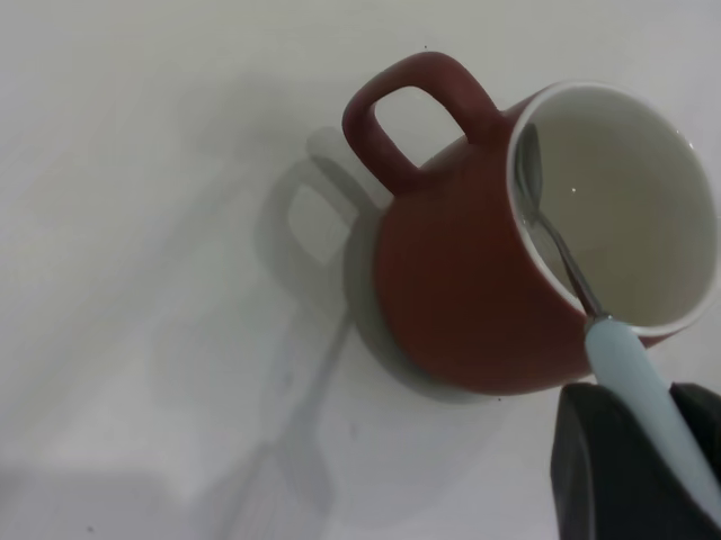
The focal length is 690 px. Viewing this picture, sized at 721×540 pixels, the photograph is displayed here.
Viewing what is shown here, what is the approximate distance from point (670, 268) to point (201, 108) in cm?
16.7

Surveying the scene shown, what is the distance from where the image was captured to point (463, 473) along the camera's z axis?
253mm

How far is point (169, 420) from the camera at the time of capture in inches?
8.43

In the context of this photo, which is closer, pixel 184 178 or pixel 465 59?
pixel 184 178

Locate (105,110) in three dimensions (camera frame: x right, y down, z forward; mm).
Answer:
(-87, -56, 232)

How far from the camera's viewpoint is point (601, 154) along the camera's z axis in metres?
0.23

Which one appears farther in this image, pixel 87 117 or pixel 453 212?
pixel 87 117

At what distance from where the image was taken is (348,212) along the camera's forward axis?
0.26m

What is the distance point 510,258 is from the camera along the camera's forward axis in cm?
19.0

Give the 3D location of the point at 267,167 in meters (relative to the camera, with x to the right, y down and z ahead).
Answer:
(-0.037, -0.040, 0.251)

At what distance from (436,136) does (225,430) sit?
0.485 ft

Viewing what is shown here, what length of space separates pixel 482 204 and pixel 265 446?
0.10m

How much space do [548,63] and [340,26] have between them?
0.11 m

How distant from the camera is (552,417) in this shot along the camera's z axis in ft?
0.91

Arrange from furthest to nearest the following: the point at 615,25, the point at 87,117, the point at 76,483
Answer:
the point at 615,25
the point at 87,117
the point at 76,483

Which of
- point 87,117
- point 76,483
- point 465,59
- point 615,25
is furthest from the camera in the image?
point 615,25

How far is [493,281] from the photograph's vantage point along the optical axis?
198 millimetres

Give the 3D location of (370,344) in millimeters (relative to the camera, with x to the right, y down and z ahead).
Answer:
(1, 24, 250)

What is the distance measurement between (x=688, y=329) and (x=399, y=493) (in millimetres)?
171

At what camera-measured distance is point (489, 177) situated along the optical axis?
0.20 m

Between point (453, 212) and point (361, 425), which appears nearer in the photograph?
point (453, 212)

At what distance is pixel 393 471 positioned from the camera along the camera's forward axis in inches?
9.52

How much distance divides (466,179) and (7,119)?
0.14 m
